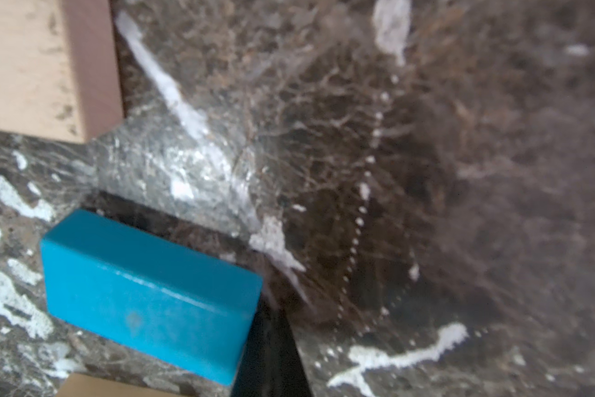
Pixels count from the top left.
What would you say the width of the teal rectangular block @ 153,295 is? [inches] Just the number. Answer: 1.3
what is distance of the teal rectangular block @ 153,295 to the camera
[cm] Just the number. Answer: 8.1
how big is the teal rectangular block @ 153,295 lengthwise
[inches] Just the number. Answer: 2.3
